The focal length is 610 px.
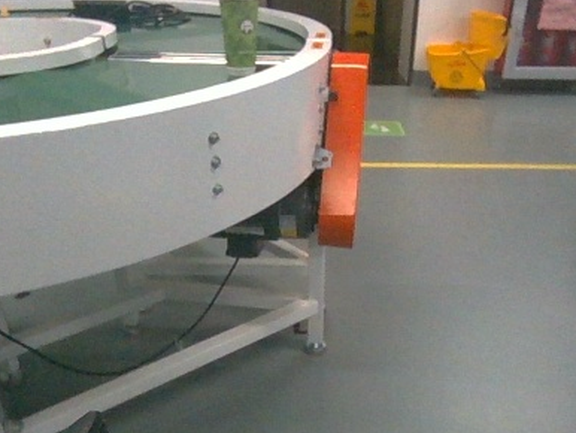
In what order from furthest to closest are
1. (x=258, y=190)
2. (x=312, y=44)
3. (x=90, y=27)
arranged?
(x=90, y=27) > (x=312, y=44) > (x=258, y=190)

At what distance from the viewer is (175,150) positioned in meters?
0.972

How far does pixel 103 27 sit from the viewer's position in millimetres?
1674

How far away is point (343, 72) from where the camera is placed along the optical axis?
54.61 inches

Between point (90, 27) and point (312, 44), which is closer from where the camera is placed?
point (312, 44)

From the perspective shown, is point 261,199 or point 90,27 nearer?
point 261,199

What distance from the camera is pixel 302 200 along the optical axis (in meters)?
1.382

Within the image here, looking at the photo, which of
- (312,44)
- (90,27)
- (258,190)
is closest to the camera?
(258,190)

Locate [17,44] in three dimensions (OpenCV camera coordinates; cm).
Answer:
(-78.7, -49.9, 184.4)

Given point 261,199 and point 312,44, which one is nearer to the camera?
point 261,199

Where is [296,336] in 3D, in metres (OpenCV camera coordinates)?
(0.025, 0.367, 1.812)

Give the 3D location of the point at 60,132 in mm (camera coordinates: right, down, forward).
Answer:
(-313, -115, 860)

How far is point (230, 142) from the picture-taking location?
3.449 feet

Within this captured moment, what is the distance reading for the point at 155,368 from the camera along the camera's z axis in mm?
1413

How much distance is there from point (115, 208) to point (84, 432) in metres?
0.879

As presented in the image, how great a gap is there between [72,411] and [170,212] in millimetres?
585

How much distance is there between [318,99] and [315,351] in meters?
0.767

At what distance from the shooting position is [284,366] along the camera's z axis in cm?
168.1

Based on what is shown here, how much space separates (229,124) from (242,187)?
12.3cm

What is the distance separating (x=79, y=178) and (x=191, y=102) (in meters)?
0.213

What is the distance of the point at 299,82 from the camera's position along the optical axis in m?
1.197

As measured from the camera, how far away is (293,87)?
1180mm

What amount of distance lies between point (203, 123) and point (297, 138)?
28.2cm
